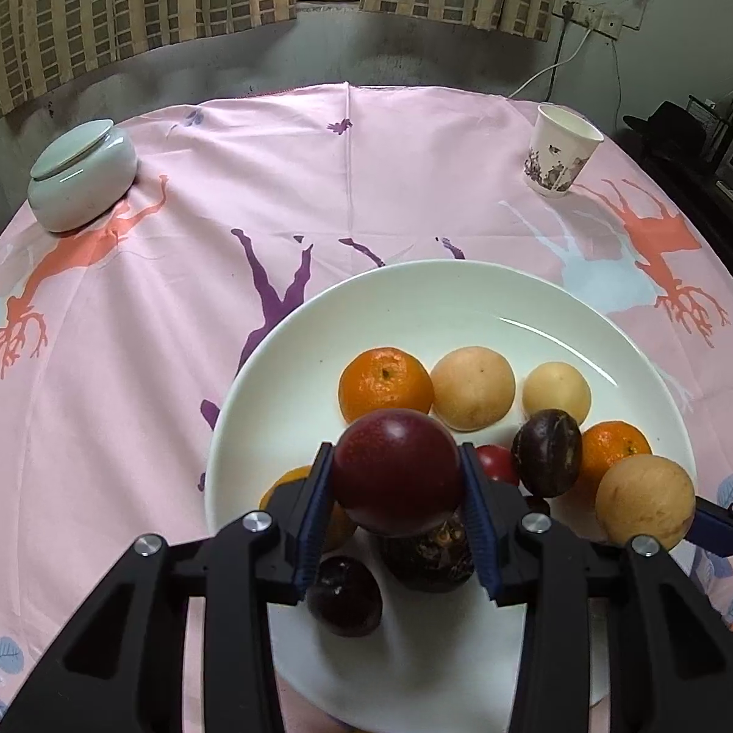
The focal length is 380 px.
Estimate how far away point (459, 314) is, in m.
0.222
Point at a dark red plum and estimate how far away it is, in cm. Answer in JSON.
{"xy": [397, 472], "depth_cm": 9.7}
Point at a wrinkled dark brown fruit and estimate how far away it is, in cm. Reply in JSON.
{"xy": [432, 558], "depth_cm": 13.4}
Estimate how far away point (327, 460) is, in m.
0.109
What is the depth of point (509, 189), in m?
0.336
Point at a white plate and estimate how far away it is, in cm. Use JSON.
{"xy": [335, 317], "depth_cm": 19.9}
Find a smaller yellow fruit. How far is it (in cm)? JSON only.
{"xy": [555, 391], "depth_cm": 17.7}
